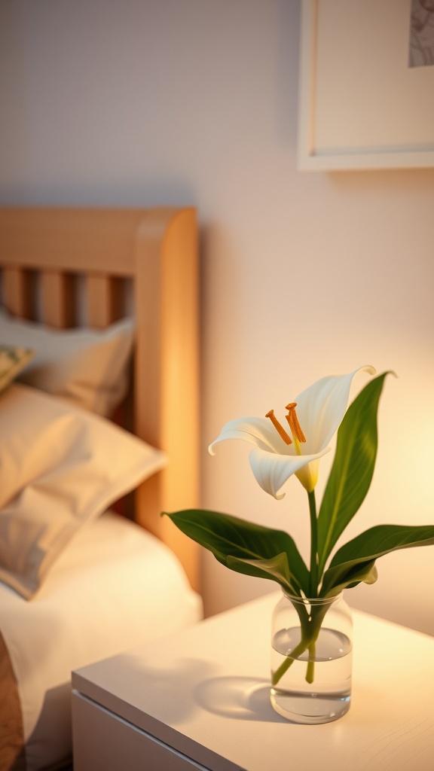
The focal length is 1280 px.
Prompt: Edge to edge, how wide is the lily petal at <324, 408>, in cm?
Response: 5cm.

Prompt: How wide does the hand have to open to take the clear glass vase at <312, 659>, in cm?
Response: 7cm.

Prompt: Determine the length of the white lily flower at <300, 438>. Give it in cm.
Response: 15cm.

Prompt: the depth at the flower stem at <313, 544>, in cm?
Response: 121cm.

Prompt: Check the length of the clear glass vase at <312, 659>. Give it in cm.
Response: 12cm.

